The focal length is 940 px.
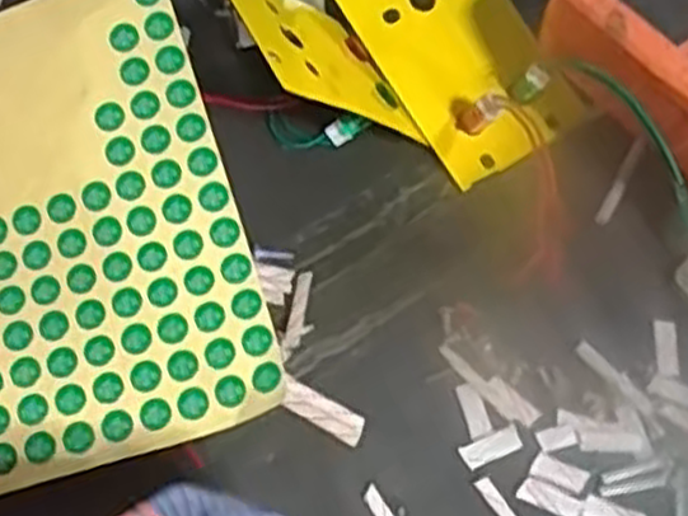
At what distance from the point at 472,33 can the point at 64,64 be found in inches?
6.10

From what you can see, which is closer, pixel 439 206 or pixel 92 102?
pixel 92 102

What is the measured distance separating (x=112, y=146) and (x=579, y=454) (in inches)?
6.93

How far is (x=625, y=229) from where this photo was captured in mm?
342

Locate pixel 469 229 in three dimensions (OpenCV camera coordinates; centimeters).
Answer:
(4.4, -1.0, 33.9)

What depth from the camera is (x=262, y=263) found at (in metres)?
0.322

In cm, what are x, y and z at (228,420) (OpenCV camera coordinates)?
(-3.5, 4.8, 27.9)

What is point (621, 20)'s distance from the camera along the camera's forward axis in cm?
29.9

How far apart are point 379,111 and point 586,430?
12.5 cm

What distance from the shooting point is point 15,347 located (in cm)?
28.8

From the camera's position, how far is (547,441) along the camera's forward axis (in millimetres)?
304

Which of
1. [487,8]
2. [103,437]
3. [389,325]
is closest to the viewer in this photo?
[103,437]

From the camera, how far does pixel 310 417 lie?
30.1 centimetres

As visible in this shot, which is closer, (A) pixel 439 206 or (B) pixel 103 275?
(B) pixel 103 275

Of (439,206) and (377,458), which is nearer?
(377,458)

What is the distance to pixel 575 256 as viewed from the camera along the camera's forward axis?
0.335 m

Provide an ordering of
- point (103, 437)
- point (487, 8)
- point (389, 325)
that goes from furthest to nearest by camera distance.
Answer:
point (487, 8)
point (389, 325)
point (103, 437)

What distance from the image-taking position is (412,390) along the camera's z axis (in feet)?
1.014

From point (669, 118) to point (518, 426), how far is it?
10.5cm

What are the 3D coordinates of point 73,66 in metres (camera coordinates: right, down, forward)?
(-0.090, -0.064, 0.303)

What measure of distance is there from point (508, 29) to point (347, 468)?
0.588 ft

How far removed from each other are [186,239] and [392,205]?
0.084 m

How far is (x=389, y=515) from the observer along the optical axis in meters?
0.287
